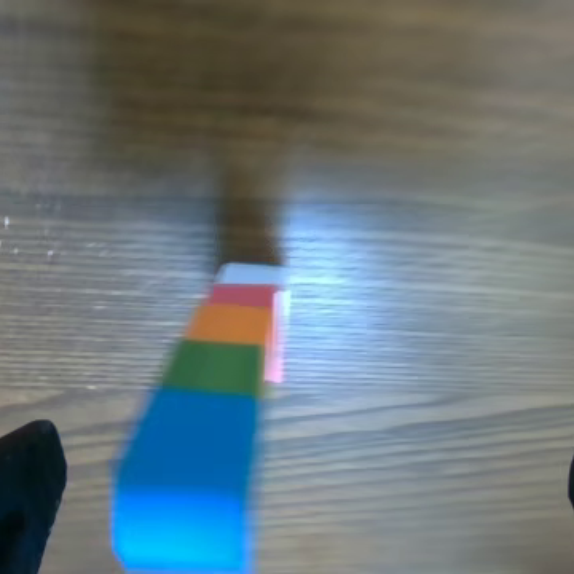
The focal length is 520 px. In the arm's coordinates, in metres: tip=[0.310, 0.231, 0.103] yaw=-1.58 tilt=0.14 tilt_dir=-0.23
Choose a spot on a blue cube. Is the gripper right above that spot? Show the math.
Blue cube: at (185, 469)
Where the gripper would land: (310, 259)
Offset right in the image ≈ -0.026 m
Offset up in the image ≈ -0.006 m
Image right, in the arm's axes = (cos(yaw), sin(yaw)) = (cos(-1.58), sin(-1.58)) = (-0.009, -1.000)
Image up, in the arm's axes = (-sin(yaw), cos(yaw)) = (1.000, -0.009)
Move = offset right · image right + offset up · image up = -0.026 · (-0.009, -1.000) + (-0.006) · (1.000, -0.009) = (-0.006, 0.026) m
Goal = tip + move = (0.310, 0.231) + (-0.006, 0.026) = (0.304, 0.257) m
Distance to move = √((-0.006)² + 0.026²) = 0.027 m
Lined up (within 0.02 m)? 0.027 ≥ 0.02, so no
